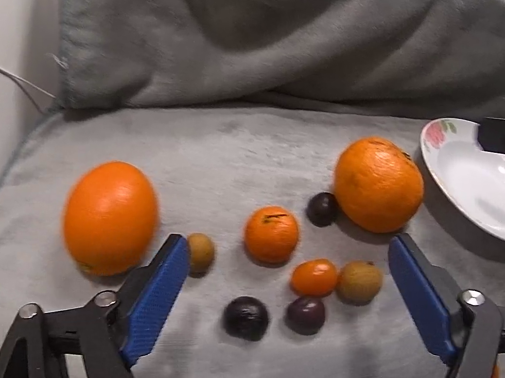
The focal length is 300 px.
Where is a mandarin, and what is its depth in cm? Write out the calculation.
Pixel: (271, 233)
Edge pixels: (271, 205), (271, 267)
Apparent size = 267 - 205 = 62 px
Physical size ≈ 4.0 cm
Depth = focal length · physical size / apparent size = 300 · 4.0 / 62 = 19.4 cm
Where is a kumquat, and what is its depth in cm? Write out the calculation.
Pixel: (313, 277)
Edge pixels: (290, 275), (338, 279)
Apparent size = √((338 - 290)² + (279 - 275)²) = 48 px
Physical size ≈ 2.9 cm
Depth = focal length · physical size / apparent size = 300 · 2.9 / 48 = 18.1 cm
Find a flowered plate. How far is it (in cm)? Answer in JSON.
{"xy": [484, 194], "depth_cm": 25.7}
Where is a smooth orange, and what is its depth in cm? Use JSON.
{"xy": [110, 218], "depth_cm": 14.2}
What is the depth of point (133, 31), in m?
0.25
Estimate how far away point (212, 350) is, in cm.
13.7
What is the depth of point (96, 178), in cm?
15.2
